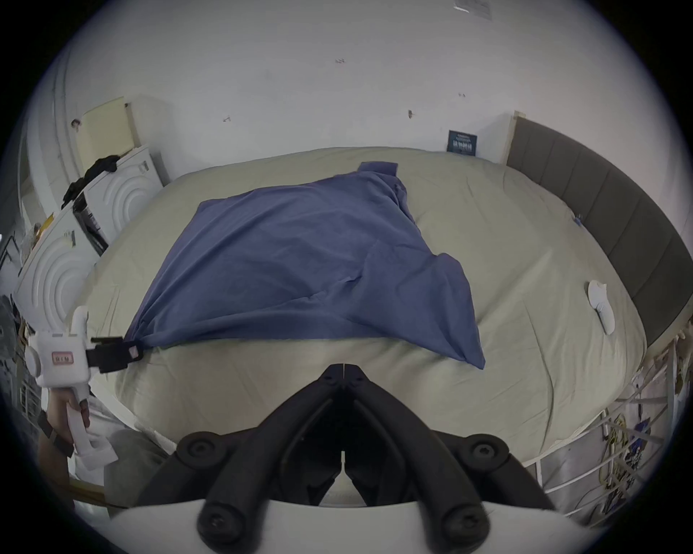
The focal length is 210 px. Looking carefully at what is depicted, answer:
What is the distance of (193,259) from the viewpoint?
1.194 feet

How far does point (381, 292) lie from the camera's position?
0.28 m

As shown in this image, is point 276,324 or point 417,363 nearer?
point 417,363

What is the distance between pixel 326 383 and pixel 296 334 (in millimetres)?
174

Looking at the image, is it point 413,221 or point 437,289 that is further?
point 413,221

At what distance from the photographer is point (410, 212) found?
16.73 inches

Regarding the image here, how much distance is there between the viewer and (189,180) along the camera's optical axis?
0.81 m

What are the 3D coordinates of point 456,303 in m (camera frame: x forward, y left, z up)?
(0.245, -0.145, -0.034)

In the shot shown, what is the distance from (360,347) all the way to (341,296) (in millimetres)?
75

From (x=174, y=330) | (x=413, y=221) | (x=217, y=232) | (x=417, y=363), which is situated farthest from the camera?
(x=217, y=232)

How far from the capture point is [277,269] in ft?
1.06

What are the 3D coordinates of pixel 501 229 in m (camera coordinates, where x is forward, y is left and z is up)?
(0.379, -0.358, 0.111)

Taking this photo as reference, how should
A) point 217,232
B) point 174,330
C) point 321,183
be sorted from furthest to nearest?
point 321,183, point 217,232, point 174,330

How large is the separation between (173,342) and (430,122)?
125.9cm

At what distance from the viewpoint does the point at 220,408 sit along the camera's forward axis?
0.18 metres

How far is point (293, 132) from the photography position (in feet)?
2.83

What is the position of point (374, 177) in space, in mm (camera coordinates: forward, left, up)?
(455, -66, 240)

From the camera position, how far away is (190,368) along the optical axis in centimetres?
21.5

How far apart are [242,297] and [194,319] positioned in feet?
0.30

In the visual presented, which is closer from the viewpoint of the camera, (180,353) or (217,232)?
(180,353)

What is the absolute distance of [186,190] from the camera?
2.277ft

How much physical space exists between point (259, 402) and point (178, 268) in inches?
13.87

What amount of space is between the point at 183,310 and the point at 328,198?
1.275 feet
